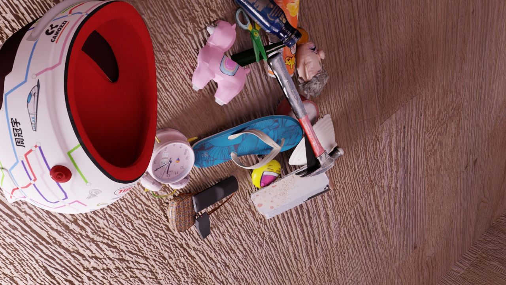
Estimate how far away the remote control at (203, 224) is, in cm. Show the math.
Edge pixels: (199, 216), (206, 237)
Physical size across the line of sight ~ 5.8 cm
Size in the image = sqrt((206 - 199)**2 + (237 - 216)**2) = 22 px
Focal length ~ 360 px
Distance = focal length * physical size / size in the image = 360 * 5.8 / 22 = 94.9 cm
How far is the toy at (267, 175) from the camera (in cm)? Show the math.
Edge pixels: (251, 181), (280, 166)
Physical size across the line of sight ~ 9.1 cm
Size in the image = sqrt((280 - 251)**2 + (181 - 166)**2) = 33 px
Distance = focal length * physical size / size in the image = 360 * 9.1 / 33 = 99.3 cm
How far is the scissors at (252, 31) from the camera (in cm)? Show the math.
Edge pixels: (240, 8), (266, 60)
Physical size across the line of sight ~ 12.5 cm
Size in the image = sqrt((266 - 240)**2 + (60 - 8)**2) = 58 px
Distance = focal length * physical size / size in the image = 360 * 12.5 / 58 = 77.6 cm
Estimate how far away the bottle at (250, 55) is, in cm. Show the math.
Edge pixels: (235, 61), (284, 44)
Physical size across the line of sight ~ 11.5 cm
Size in the image = sqrt((284 - 235)**2 + (61 - 44)**2) = 52 px
Distance = focal length * physical size / size in the image = 360 * 11.5 / 52 = 79.6 cm
